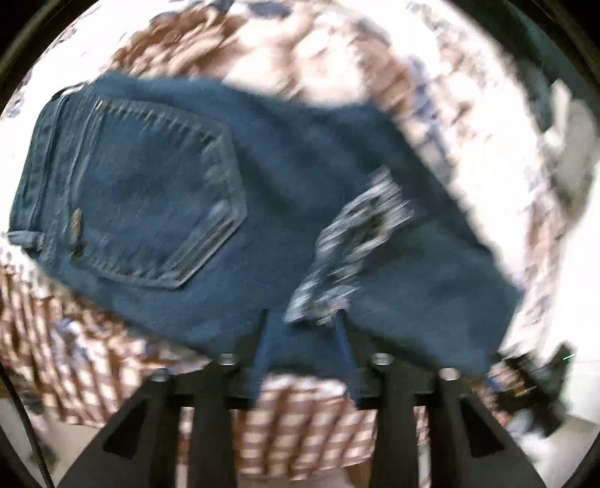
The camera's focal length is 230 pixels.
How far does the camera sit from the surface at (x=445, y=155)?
7.3in.

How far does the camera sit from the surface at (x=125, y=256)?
4.9in.

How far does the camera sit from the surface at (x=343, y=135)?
6.1in.

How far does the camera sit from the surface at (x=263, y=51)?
5.5in.

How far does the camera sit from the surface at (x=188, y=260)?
5.4in.

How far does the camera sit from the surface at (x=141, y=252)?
5.1in.

